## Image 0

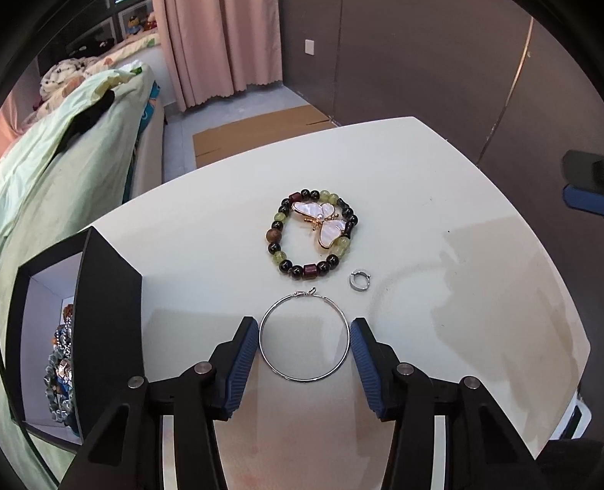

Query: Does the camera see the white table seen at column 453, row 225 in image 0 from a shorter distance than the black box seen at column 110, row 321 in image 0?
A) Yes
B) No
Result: B) No
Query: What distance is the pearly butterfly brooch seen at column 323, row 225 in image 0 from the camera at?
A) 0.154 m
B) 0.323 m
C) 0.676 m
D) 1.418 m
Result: A) 0.154 m
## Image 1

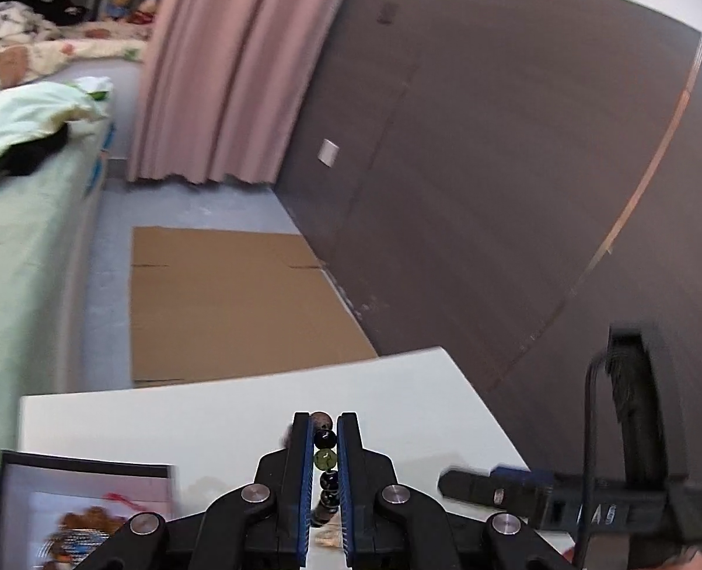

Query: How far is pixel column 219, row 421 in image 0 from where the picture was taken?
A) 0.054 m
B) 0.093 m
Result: B) 0.093 m
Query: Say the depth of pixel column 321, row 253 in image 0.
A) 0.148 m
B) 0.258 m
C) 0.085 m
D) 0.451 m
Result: A) 0.148 m
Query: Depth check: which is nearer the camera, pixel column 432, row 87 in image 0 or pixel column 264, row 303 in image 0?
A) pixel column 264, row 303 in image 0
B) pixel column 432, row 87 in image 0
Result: A) pixel column 264, row 303 in image 0
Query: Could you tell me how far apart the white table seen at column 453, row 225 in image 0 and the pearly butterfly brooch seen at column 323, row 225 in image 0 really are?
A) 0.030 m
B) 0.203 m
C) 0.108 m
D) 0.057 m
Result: C) 0.108 m
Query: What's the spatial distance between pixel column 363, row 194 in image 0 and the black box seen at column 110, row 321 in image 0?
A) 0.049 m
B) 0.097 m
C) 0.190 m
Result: C) 0.190 m
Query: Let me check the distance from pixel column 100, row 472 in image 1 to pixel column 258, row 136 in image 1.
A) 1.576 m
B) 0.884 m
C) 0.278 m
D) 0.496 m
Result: A) 1.576 m
